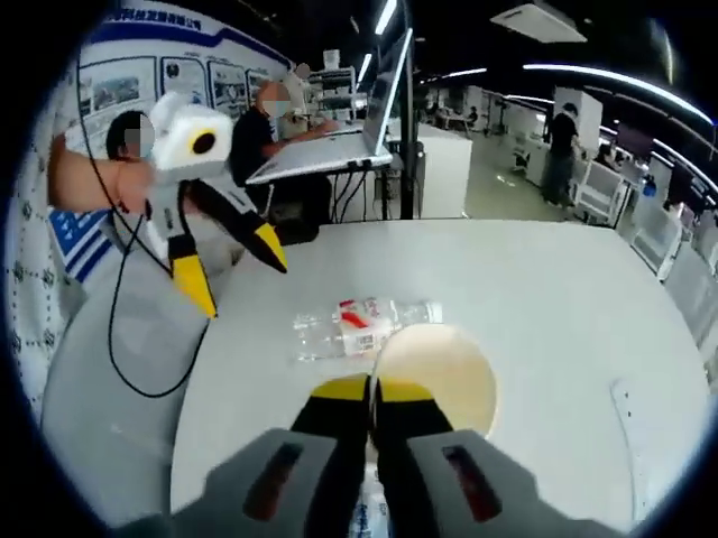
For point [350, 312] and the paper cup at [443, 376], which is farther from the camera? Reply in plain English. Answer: I'd go with point [350, 312].
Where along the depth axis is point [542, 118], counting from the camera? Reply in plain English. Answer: It's roughly 121.9 inches from the lens.
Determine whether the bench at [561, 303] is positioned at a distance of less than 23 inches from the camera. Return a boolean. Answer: true
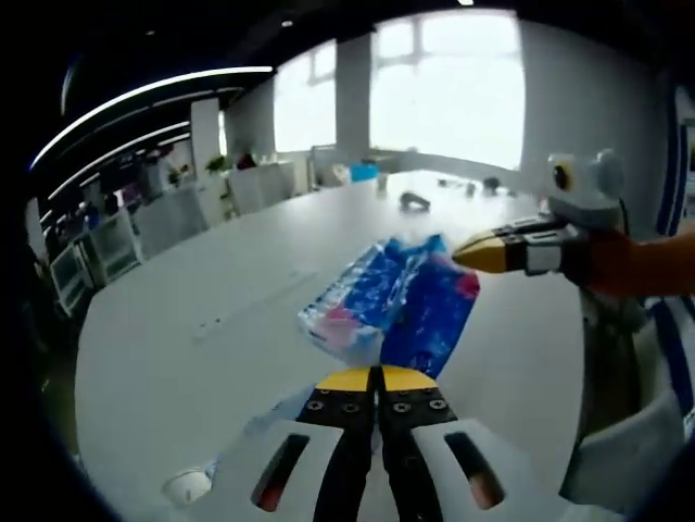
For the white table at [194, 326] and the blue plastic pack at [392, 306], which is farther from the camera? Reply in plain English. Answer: I'd go with the white table.
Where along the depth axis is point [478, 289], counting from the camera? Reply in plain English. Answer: It's roughly 6.8 inches from the lens.
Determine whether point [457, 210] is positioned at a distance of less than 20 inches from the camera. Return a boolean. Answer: false
